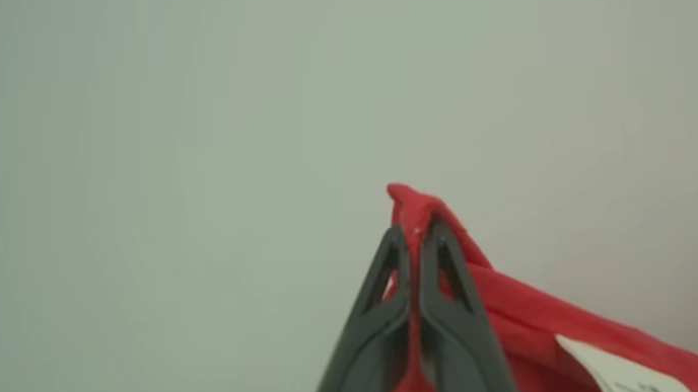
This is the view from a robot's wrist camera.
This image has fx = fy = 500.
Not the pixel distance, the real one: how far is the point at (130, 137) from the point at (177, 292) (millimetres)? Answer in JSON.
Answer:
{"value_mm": 101}
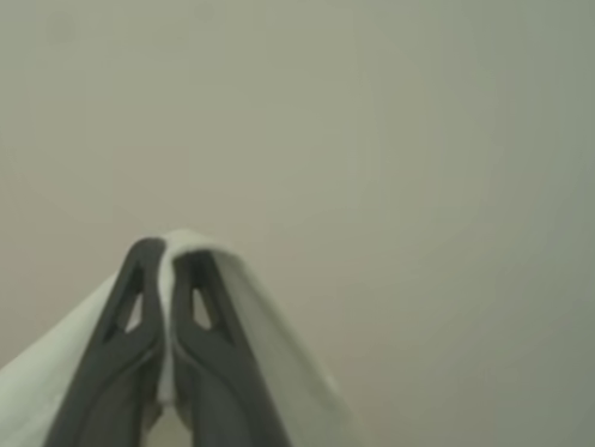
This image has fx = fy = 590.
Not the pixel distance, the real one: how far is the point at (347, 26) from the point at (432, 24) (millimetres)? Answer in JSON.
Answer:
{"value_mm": 39}
